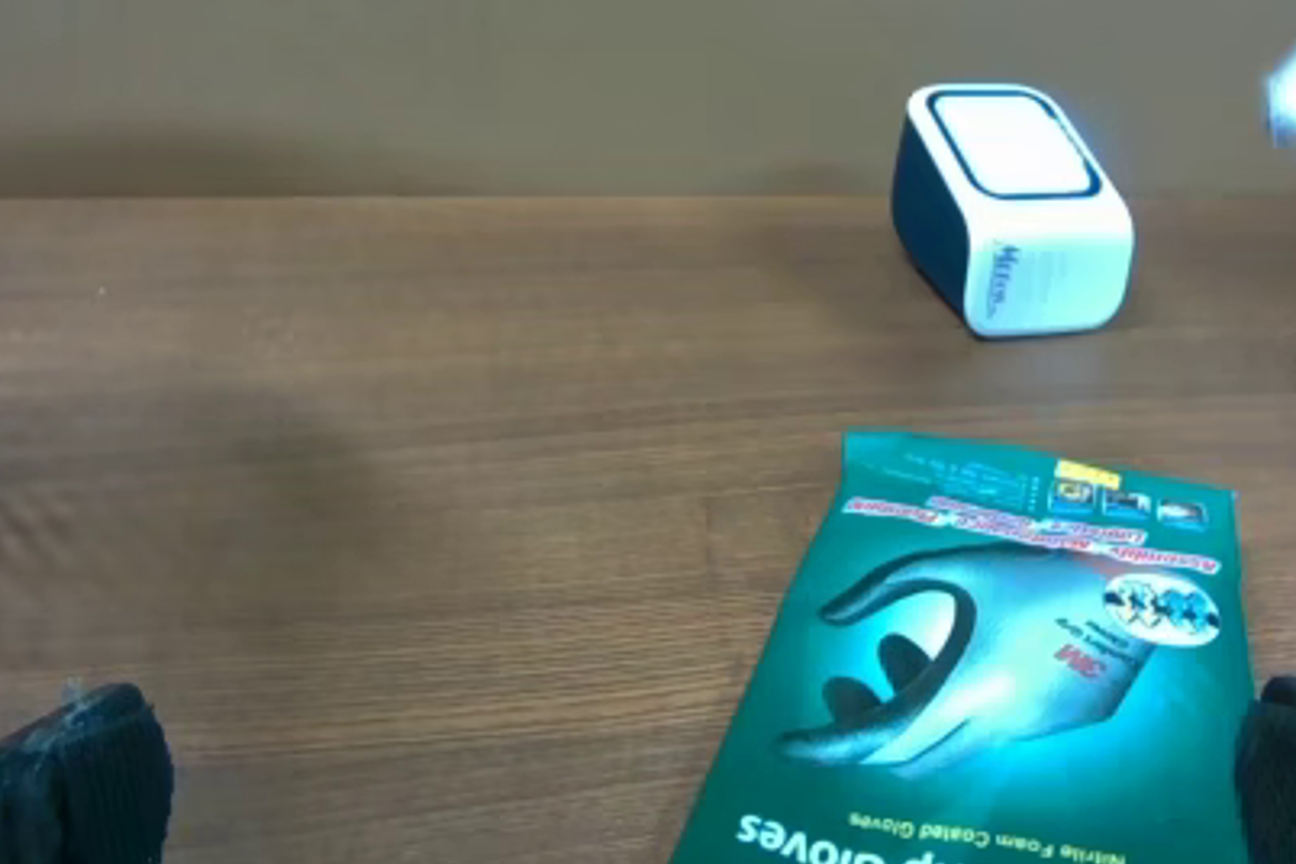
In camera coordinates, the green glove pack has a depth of 10.1 inches.
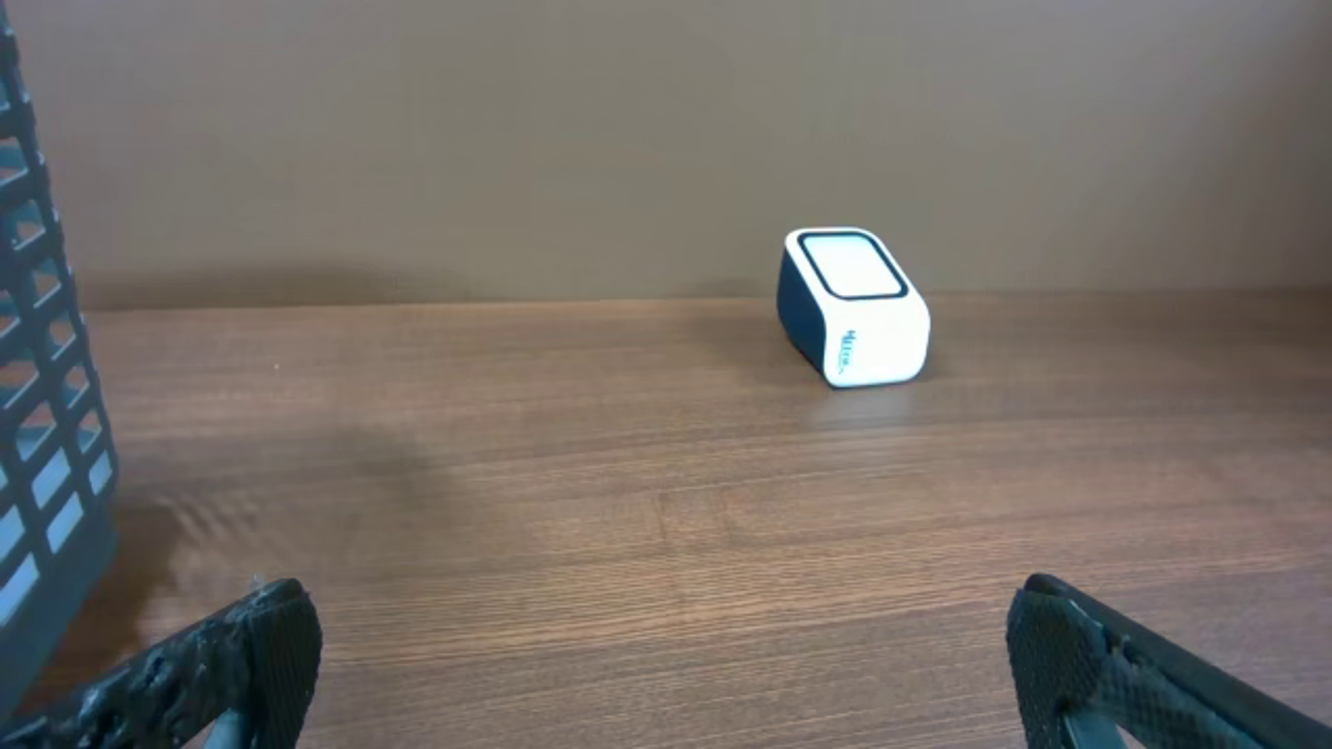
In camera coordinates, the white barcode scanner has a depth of 19.2 inches.
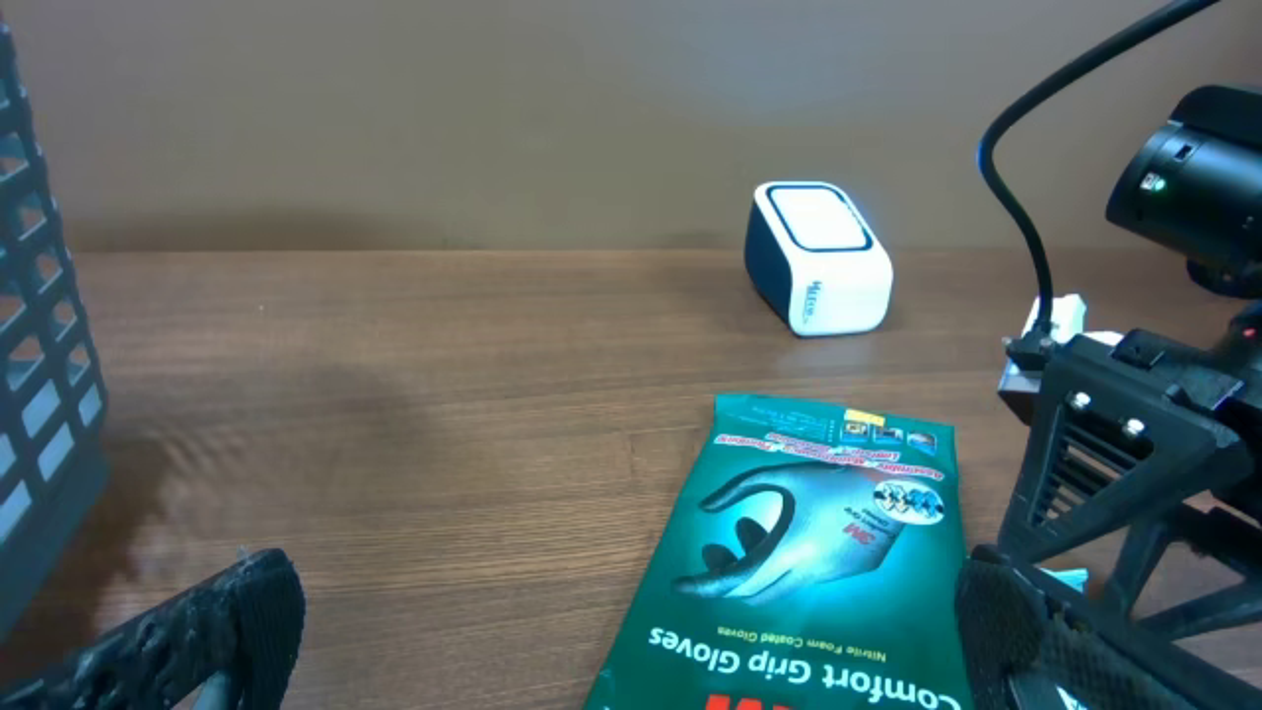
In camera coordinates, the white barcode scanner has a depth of 18.8 inches.
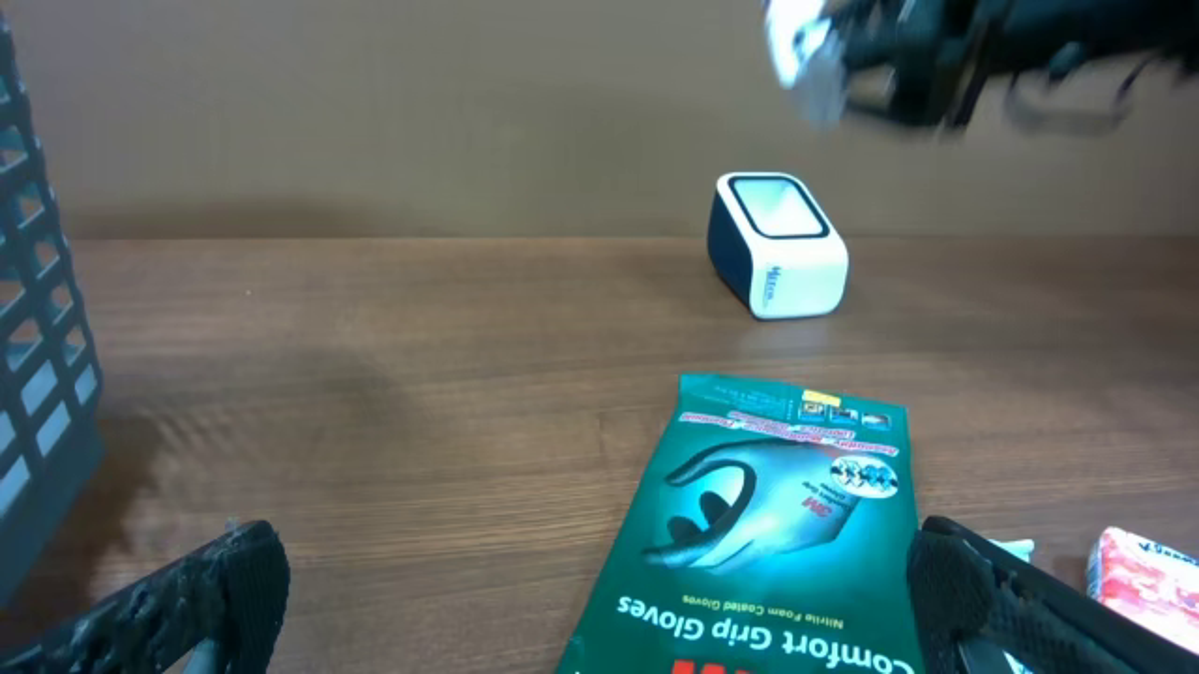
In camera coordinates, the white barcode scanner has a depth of 18.8 inches.
